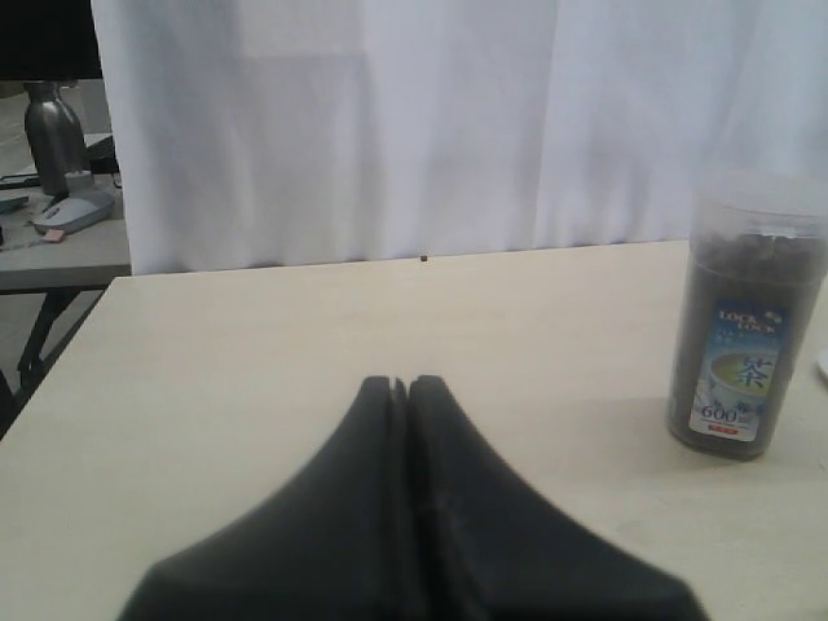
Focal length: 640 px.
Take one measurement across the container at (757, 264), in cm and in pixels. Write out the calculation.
True size ~ 17.6 cm
Edges: (731, 457), (769, 175)
Size in the image = sqrt((769 - 731)**2 + (457 - 175)**2) = 285 px
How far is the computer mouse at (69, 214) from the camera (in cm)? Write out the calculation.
True size ~ 11.8 cm
Edges: (38, 229), (112, 195)
Size in the image = sqrt((112 - 38)**2 + (229 - 195)**2) = 81 px
Distance from the camera = focal length * true size / size in the image = 640 * 11.8 / 81 = 93.2 cm
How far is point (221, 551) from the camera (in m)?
0.06
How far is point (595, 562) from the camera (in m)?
0.06
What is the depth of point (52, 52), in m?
0.83
